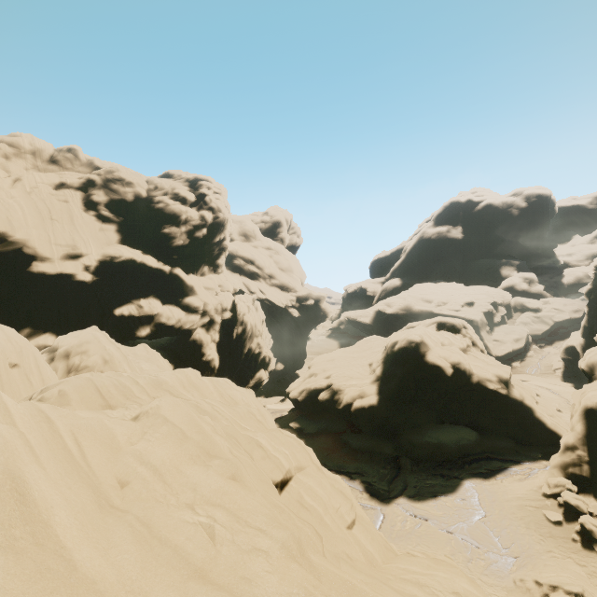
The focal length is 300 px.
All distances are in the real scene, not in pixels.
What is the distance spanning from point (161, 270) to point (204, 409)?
3138 cm

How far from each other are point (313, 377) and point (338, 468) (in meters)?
13.1

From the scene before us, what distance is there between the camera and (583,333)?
4506 cm

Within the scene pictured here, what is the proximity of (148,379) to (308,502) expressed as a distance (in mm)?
9008

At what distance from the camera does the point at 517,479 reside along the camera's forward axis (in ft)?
76.6

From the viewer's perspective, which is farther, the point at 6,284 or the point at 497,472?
the point at 6,284

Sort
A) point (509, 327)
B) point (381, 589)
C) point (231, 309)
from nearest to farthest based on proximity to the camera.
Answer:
point (381, 589) → point (231, 309) → point (509, 327)

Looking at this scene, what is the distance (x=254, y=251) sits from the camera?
72125 millimetres

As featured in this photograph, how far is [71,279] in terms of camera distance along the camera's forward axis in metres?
32.3

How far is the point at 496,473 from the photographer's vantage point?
2466 centimetres

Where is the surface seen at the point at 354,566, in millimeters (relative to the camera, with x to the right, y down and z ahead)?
(1829, 8837, 9836)

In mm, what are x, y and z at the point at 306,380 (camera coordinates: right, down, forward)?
(1072, 11040, 40375)

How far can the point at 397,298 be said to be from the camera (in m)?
73.4

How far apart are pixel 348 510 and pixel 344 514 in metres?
0.26

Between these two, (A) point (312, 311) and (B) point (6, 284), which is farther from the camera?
(A) point (312, 311)

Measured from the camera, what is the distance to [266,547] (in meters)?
4.69

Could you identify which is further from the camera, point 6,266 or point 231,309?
point 231,309

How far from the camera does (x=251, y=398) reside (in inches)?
915

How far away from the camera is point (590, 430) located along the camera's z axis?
69.3 feet

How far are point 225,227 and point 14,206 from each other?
80.5 ft

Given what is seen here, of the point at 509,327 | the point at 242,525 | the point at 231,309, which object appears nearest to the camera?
the point at 242,525

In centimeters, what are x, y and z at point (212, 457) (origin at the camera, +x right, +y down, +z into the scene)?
(-196, 362, 679)

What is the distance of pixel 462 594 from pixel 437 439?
20.0 metres
